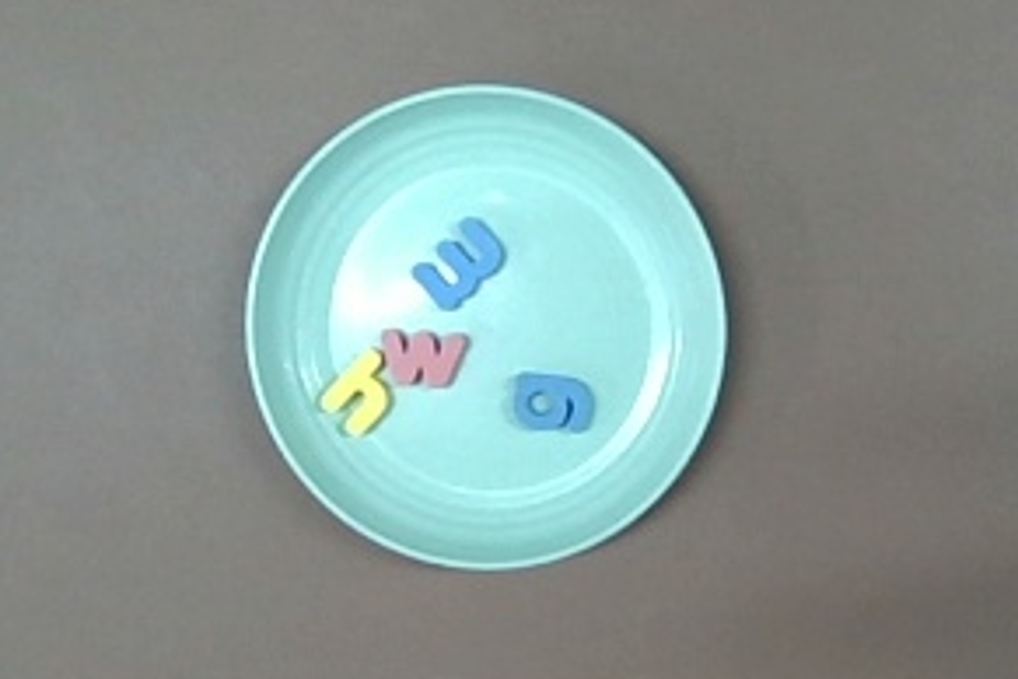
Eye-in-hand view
[request] Is the green plate seen at (624, 474) broader than 0.09 meters? (yes/no)
[reply] yes
[request] To reach the yellow hooked letter, which way would the green plate seen at (624, 474) need to slide across the image, right or left?
[reply] left
